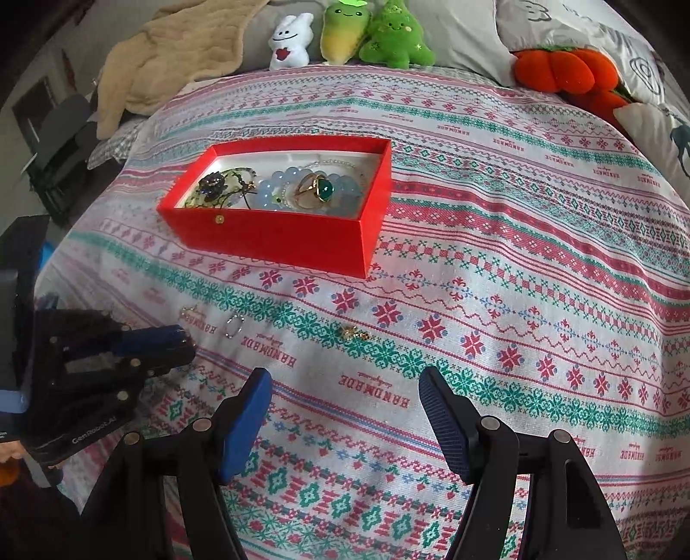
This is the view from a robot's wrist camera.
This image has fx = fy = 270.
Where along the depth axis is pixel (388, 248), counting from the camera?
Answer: Roughly 0.19 meters.
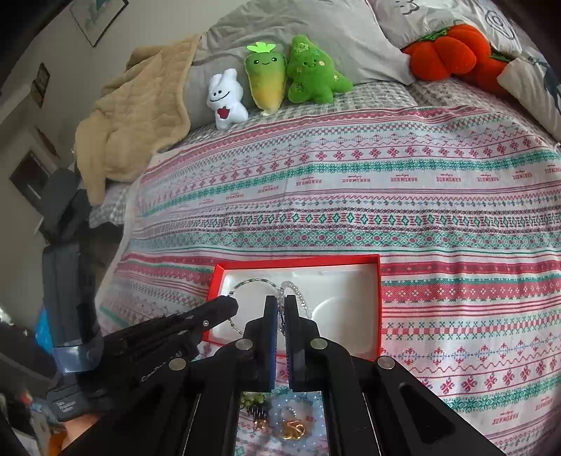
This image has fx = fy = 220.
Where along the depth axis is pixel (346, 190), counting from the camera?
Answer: Roughly 0.29 meters.
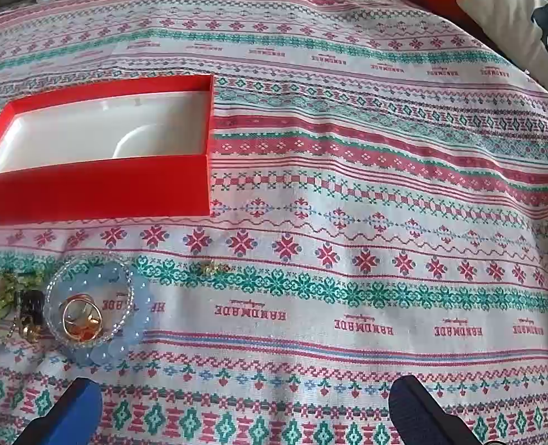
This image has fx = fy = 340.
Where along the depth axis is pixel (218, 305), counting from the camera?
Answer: Roughly 0.19 meters.
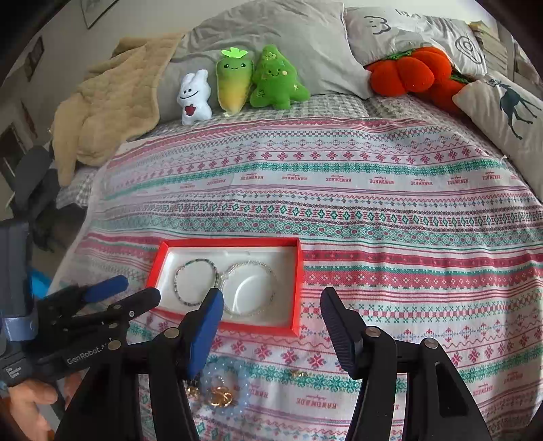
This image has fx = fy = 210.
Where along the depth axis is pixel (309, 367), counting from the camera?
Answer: Roughly 0.18 meters.
